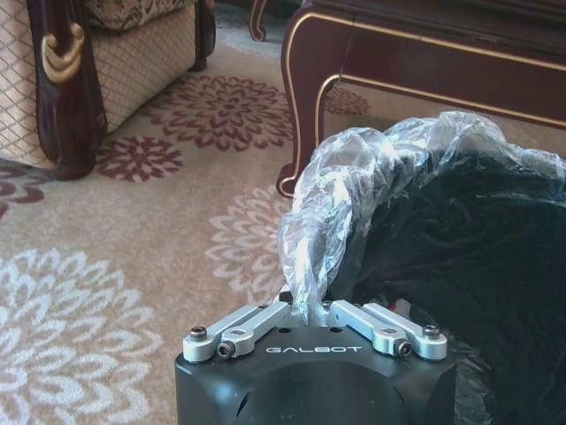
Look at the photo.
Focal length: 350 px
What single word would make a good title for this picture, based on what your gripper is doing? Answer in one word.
Gripping

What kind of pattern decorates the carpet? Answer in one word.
Floral

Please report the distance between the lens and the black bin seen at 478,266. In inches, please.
10.0

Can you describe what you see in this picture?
My gripper is at the edge of a dark container with clear plastic around its rim, on a patterned carpet near dark wooden furniture with gold trim.

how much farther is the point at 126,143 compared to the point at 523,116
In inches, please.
11.1

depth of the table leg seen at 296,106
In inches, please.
28.8

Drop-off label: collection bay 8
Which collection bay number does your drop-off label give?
The label gives collection bay 8.

